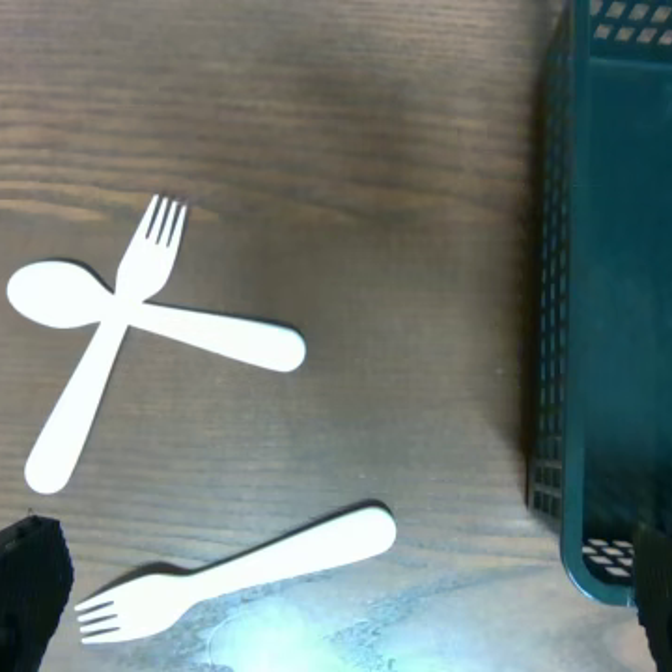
Q1. What's the forward offset of the teal basket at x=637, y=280 from the fingertips along the tool axis?
a) 117 millimeters
b) 238 millimeters
A1. b

Q2. Determine how far the end effector tips are from the white fork.
a) 223 millimeters
b) 136 millimeters
A2. a

Q3. What's the camera depth reading for the spoon?
a) 504 millimeters
b) 317 millimeters
A3. b

